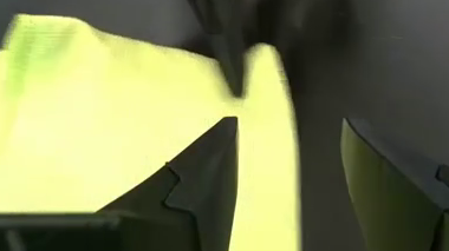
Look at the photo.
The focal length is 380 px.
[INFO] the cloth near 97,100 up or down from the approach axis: down
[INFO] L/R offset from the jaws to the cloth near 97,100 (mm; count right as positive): -93
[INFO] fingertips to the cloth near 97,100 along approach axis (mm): 82
